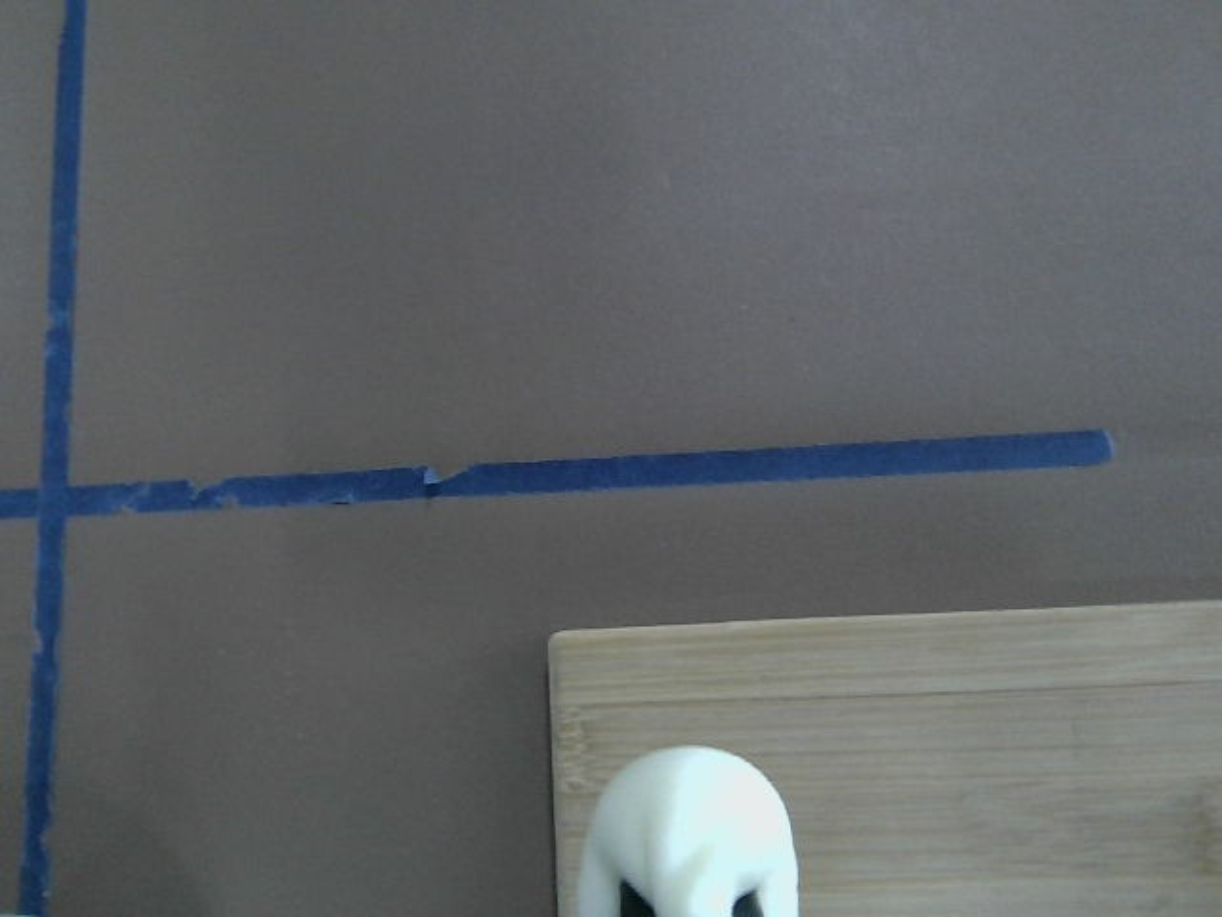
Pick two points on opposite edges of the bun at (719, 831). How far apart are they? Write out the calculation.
Actual span: about 3.4 cm
Endpoints: (587, 831), (791, 831)
Span in pixels = 791 - 587 = 204 px
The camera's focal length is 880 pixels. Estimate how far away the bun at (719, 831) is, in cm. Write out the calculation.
Distance from the camera = focal length * actual span / span in pixels = 880 * 3.4 / 204 = 14.7 cm
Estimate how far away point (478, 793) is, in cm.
25.9
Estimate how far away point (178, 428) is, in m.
0.287
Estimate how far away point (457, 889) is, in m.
0.256
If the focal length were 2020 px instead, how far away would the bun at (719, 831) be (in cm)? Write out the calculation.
Distance from the camera = focal length * actual span / span in pixels = 2020 * 3.4 / 204 = 33.7 cm
